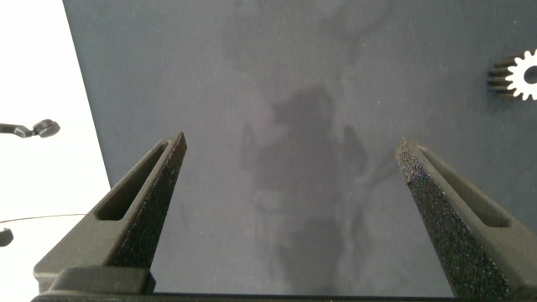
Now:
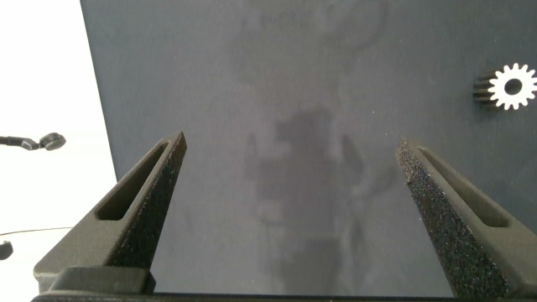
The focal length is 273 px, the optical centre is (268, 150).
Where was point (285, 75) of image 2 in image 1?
[284, 62]
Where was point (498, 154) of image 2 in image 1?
[511, 147]
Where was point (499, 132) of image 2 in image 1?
[513, 123]
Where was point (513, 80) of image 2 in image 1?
[533, 68]
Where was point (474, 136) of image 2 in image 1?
[486, 127]
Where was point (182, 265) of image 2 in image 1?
[178, 260]
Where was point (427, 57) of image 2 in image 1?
[439, 41]
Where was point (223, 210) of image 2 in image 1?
[219, 204]
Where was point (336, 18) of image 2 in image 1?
out of view
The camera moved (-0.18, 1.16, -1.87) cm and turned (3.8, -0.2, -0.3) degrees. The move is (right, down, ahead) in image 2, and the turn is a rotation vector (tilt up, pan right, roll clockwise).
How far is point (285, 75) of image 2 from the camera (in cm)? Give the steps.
Same point in image 1: (284, 62)
Lens distortion: small
Corrected for the turn = (284, 62) rotated by (-3.8, 0.2, 0.3) degrees = (285, 82)
Disparity in y = 82 − 75 = 7 px, too small to triangulate
Depth ≈ 30.6 cm
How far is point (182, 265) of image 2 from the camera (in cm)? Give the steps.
Same point in image 1: (178, 260)
Lens distortion: small
Corrected for the turn = (178, 260) rotated by (-3.8, 0.2, 0.3) degrees = (176, 281)
Disparity in y = 281 − 265 = 16 px
Pixels from centre = 281 − 150 = 131 px
Depth = (focal length × move down − pixels from centre × move ahead) / disparity = (273 × 1.16 − 131 × (-1.87)) / 16 = (316.68 − (-244.97)) / 16 = 561.65 / 16 = 35.1 cm
